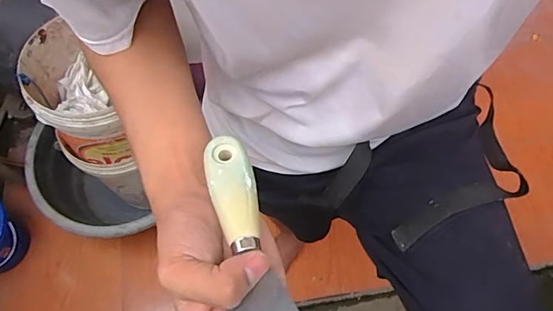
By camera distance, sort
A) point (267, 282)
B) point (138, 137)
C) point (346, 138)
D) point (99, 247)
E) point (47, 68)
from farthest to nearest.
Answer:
point (99, 247) > point (47, 68) > point (346, 138) > point (138, 137) > point (267, 282)

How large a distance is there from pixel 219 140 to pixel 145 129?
0.228 ft

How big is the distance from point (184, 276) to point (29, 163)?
1294mm

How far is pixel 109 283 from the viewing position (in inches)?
56.78

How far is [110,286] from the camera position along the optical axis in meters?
1.44

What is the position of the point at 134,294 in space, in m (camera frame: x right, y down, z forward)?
(-0.443, 0.432, 1.391)

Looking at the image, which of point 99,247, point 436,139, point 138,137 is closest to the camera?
point 138,137

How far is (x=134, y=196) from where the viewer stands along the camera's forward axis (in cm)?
134.9

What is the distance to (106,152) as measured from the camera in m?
1.10

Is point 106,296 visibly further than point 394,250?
Yes

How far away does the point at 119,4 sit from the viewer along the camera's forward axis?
34.4cm

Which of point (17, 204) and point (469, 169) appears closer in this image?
point (469, 169)

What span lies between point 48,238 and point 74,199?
0.24 metres

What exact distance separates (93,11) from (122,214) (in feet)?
4.00

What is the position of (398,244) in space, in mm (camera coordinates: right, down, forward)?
(123, 90, 457)

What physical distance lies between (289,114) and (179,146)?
0.16 metres

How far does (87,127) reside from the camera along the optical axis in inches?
38.33

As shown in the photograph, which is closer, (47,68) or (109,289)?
(47,68)

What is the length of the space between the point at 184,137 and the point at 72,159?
95.9 cm

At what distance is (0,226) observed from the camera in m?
1.33

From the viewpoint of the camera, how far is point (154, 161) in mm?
324

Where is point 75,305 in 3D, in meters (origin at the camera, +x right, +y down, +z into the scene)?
(-0.629, 0.468, 1.392)

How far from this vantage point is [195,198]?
288 millimetres
